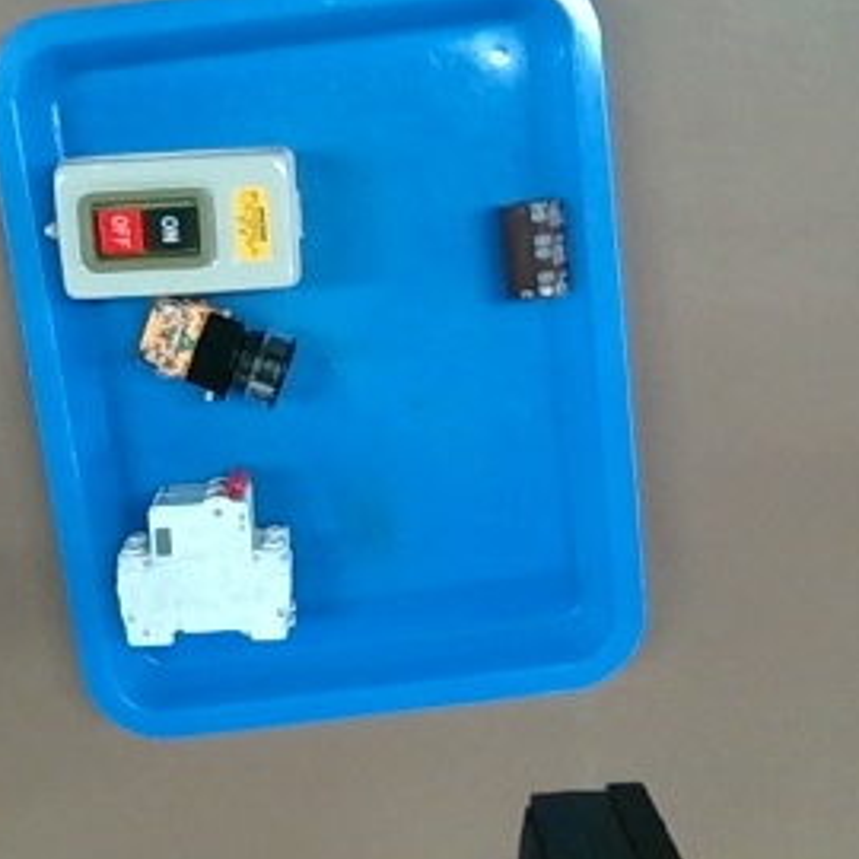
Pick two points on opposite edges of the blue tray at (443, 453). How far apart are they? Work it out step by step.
Physical size ≈ 26.3 cm
Opposite edges: (31, 385), (622, 313)
Size in pixels = sqrt((622 - 31)^2 + (385 - 313)^2) = 595 px
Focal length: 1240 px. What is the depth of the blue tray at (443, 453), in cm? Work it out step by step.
Distance = focal length * physical size / size in pixels = 1240 * 26.3 / 595 = 54.8 cm
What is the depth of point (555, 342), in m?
0.574
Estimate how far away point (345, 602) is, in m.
0.600
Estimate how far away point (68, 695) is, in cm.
60.8
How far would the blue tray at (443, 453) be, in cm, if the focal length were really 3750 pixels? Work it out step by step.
Distance = focal length * physical size / size in pixels = 3750 * 26.3 / 595 = 165.8 cm
